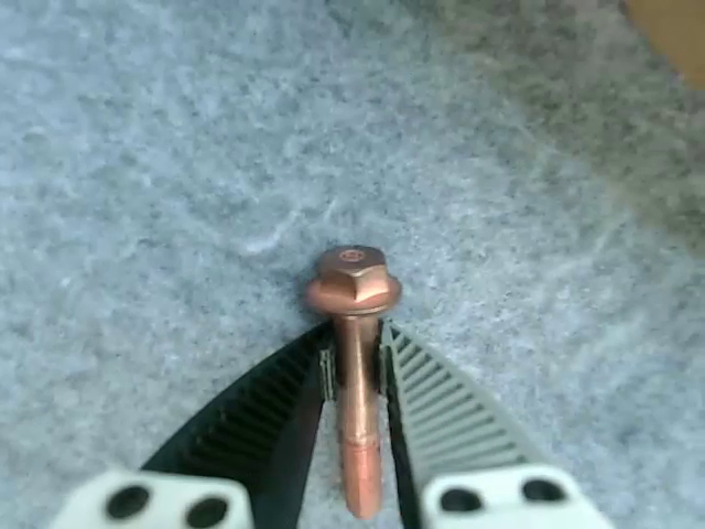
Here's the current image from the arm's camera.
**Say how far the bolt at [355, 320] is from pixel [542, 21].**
roughly 7.1 cm

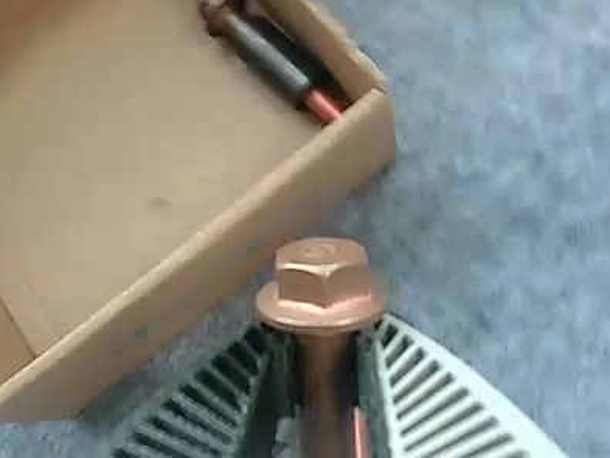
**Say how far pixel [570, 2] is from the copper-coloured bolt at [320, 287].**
roughly 18.4 cm

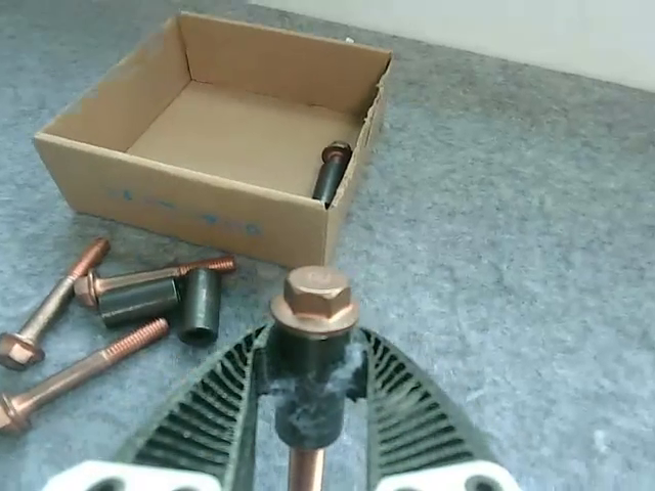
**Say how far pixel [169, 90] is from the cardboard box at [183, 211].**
roughly 13.4 cm

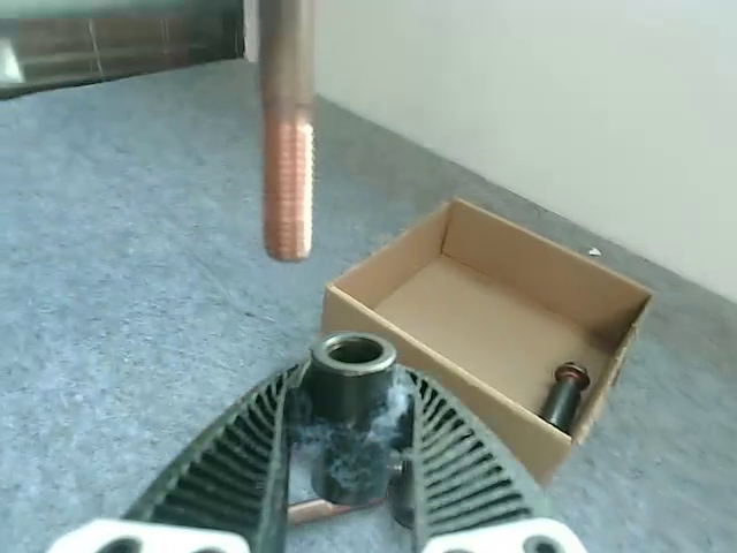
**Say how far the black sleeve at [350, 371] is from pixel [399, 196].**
roughly 39.1 cm

